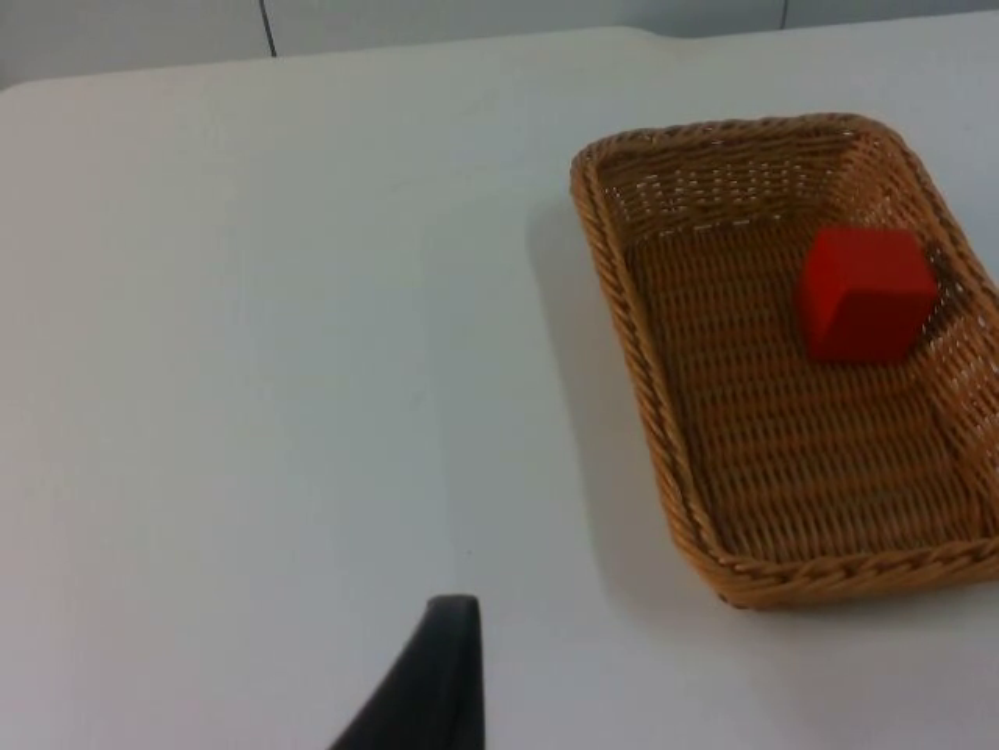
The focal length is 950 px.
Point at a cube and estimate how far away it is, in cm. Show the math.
Pixel: (862, 296)
Edges: (798, 295), (938, 295)
Size in pixels = 938 - 798 = 140 px
Physical size ≈ 7.2 cm
Depth = focal length · physical size / size in pixels = 950 · 7.2 / 140 = 48.9 cm
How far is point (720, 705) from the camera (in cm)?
40.5
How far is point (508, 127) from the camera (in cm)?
68.1
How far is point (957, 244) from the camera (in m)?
0.500
